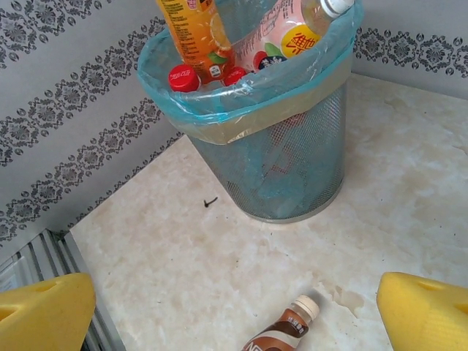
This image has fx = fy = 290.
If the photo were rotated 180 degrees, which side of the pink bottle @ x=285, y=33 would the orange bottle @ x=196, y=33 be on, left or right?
right
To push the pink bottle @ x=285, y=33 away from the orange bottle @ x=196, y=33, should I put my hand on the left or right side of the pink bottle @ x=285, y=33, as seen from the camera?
left
